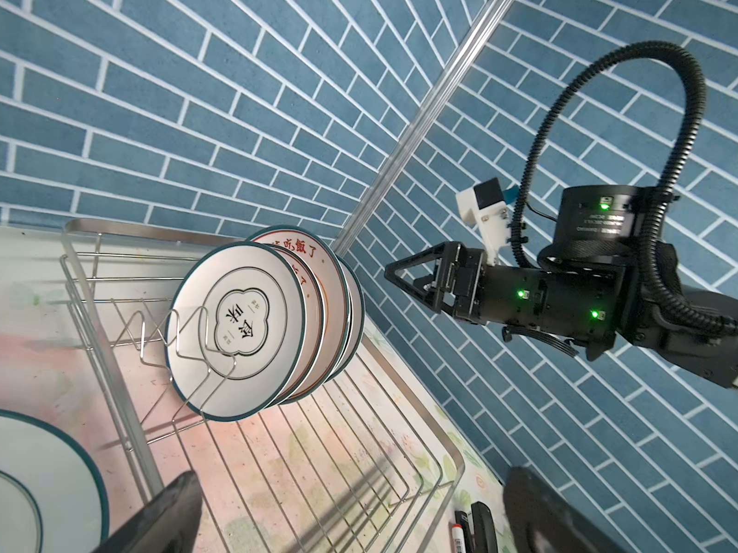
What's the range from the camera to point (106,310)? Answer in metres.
About 0.355 metres.
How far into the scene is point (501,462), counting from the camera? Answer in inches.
About 26.7 inches.
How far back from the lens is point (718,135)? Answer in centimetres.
About 53.4 centimetres.
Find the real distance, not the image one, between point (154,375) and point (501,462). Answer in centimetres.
About 69.9 centimetres.
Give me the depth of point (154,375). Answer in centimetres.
About 33.3 centimetres.
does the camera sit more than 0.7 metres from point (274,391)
No.
